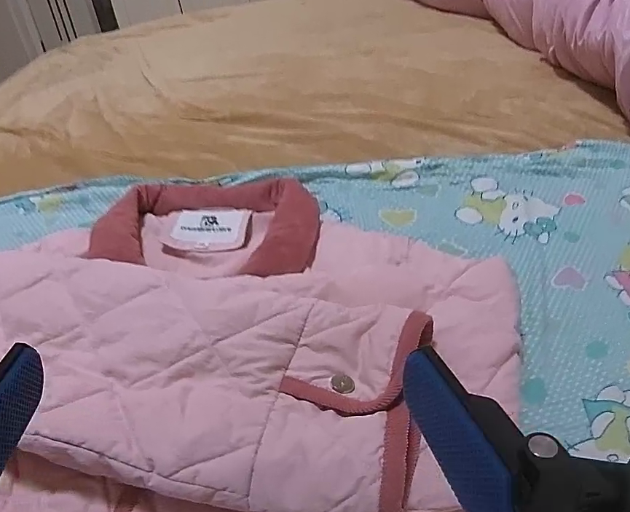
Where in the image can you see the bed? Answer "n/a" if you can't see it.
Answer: (299, 84)
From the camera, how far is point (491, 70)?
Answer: about 77.2 centimetres
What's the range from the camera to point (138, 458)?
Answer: about 21.9 centimetres
